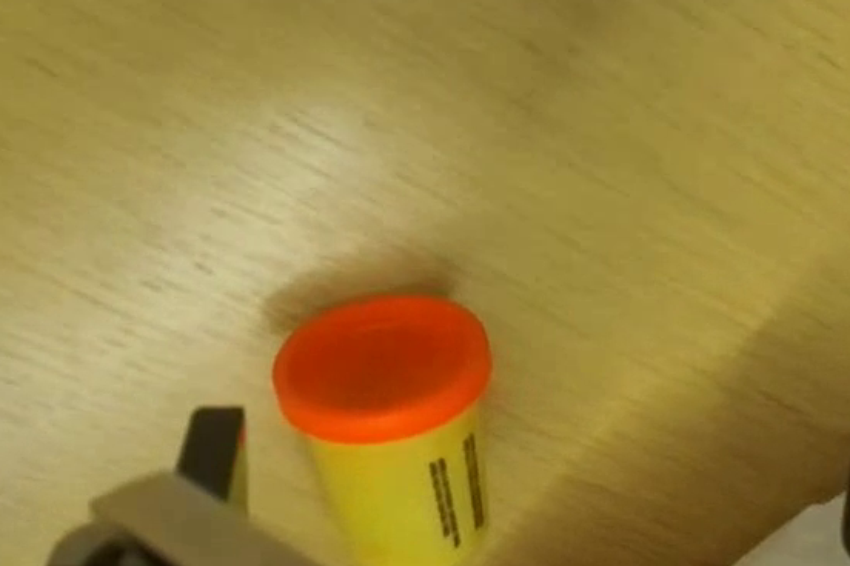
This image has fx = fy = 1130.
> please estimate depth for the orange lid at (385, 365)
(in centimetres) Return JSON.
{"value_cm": 26}
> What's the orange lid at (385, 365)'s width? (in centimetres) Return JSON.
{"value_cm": 5}
